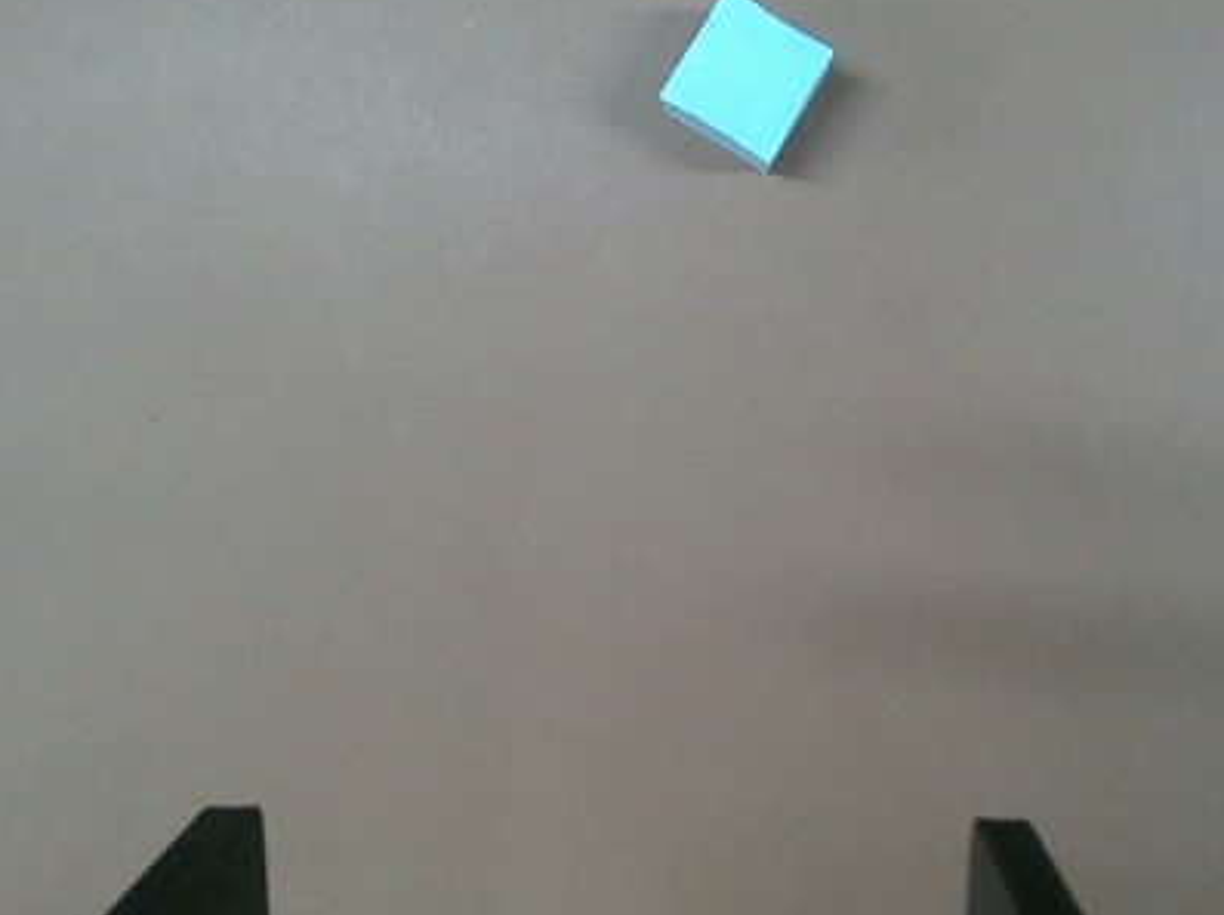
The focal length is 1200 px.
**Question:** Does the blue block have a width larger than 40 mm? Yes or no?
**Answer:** yes

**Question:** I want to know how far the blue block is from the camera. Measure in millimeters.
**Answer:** The camera is separated from the blue block by 549 mm.

